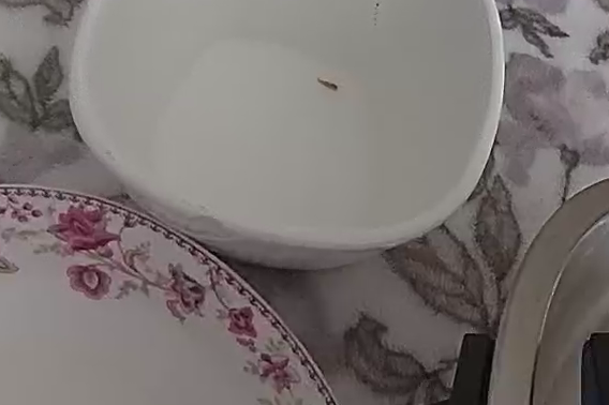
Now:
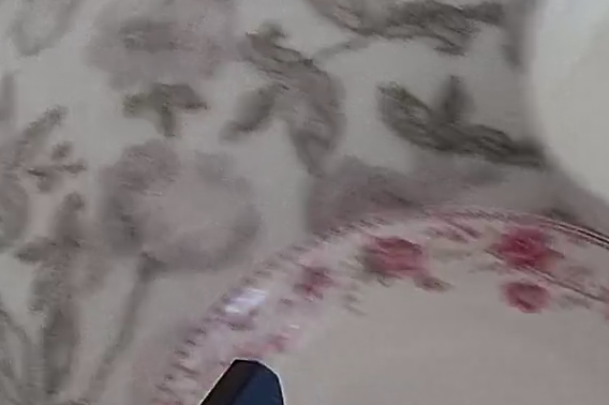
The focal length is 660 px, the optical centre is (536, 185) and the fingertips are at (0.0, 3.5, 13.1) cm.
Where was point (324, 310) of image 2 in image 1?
out of view
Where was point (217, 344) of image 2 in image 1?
out of view
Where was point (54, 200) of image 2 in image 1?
out of view
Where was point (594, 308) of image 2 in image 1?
[153, 295]
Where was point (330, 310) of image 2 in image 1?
out of view
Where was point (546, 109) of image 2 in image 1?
[85, 80]
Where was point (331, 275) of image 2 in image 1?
out of view
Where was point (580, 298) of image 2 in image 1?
[139, 284]
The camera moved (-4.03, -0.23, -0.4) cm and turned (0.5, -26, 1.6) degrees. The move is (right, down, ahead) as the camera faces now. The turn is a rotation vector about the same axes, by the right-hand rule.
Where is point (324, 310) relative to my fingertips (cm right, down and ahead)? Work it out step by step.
Match in image 1: out of view, so can't triangulate
Estimated depth ~ 18.1 cm
Right of the camera ~ -6.1 cm
Down from the camera ~ 3.6 cm
Offset = (right, down, depth) - fingertips = (-6.1, 3.6, 18.1) - (0.0, 3.5, 13.1) = (-6.1, 0.1, 5.0) cm
If I closed now, would that point be between the fingertips? no
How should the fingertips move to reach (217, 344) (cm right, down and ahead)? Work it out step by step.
Match in image 1: out of view, so can't triangulate
Estimated depth ~ 16.3 cm
Right of the camera ~ -8.8 cm
Down from the camera ~ 4.4 cm
Offset = (right, down, depth) - fingertips = (-8.8, 4.4, 16.3) - (0.0, 3.5, 13.1) = (-8.8, 0.9, 3.2) cm
If I closed now, would that point be between the fingertips? no
